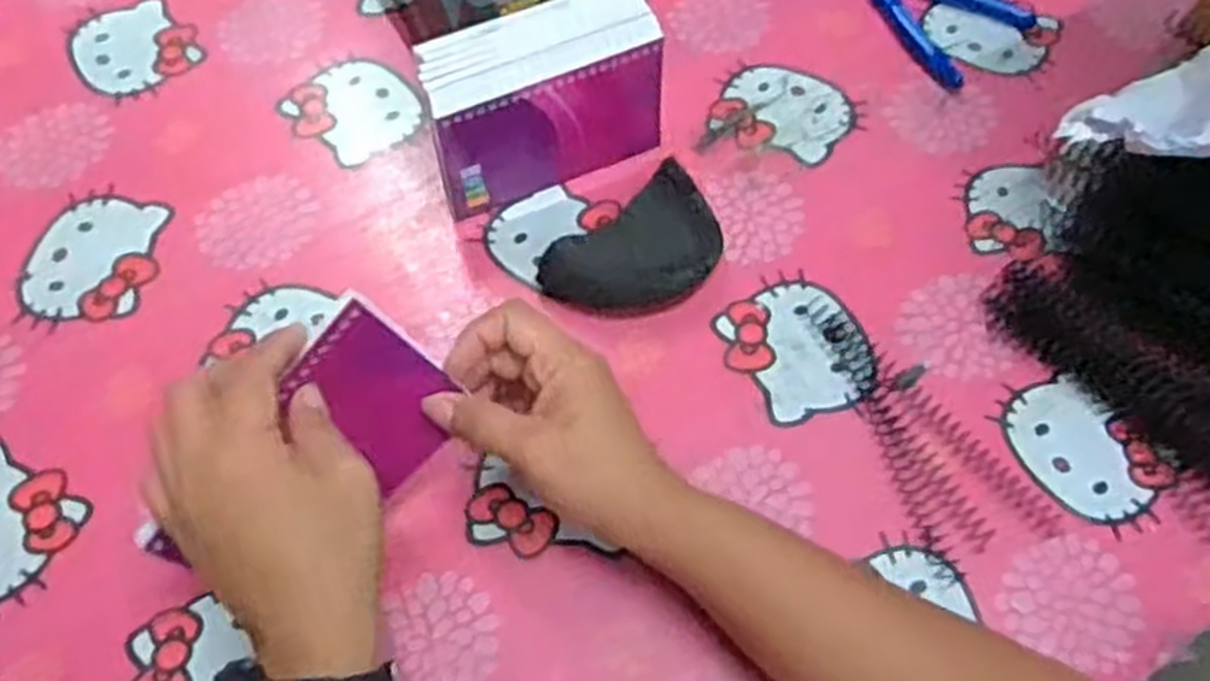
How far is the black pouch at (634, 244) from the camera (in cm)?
54.5
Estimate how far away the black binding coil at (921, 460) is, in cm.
50.3
